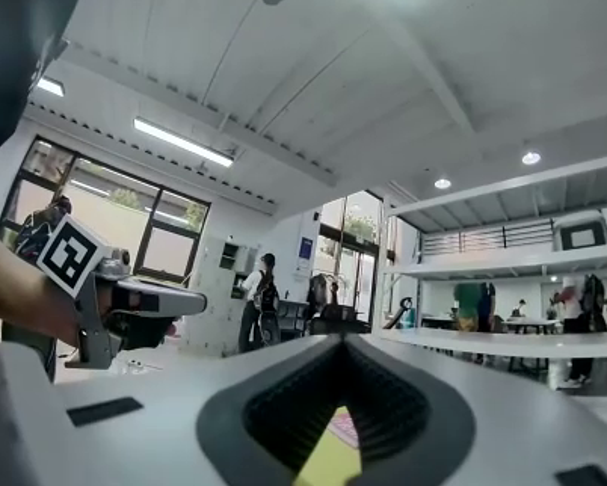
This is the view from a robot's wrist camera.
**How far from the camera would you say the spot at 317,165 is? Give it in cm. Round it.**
The depth is 304 centimetres.

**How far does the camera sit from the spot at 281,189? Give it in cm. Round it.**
Close to 415 centimetres.

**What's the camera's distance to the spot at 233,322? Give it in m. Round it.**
It's about 3.84 metres away.

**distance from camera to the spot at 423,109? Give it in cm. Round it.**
It's about 169 centimetres away.

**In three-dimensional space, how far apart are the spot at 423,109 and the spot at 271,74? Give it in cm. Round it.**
Roughly 142 centimetres.

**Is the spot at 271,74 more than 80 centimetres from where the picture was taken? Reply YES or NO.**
YES

